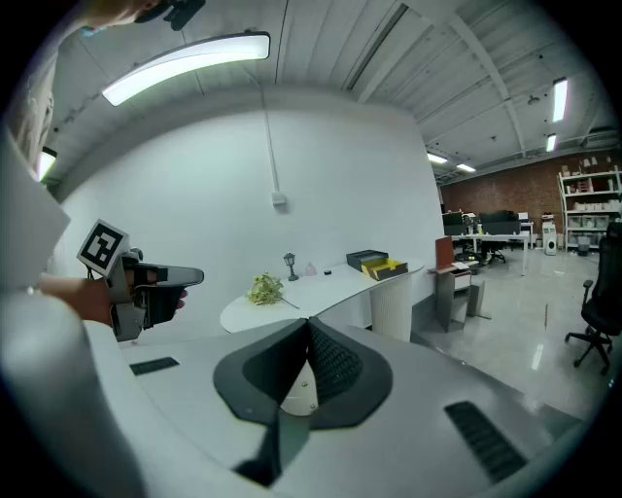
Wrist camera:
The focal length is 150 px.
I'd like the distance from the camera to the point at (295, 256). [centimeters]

107.6 centimeters

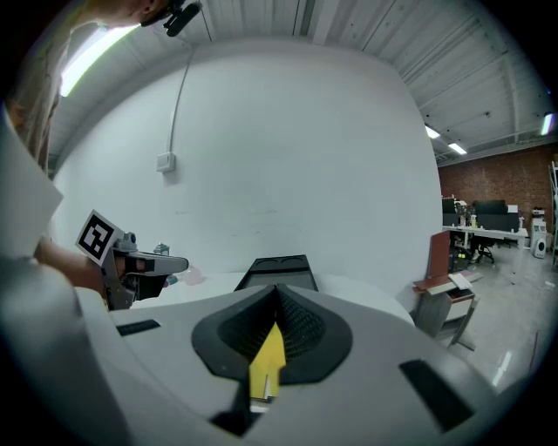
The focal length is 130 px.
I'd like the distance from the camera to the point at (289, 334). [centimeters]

8.0 centimeters

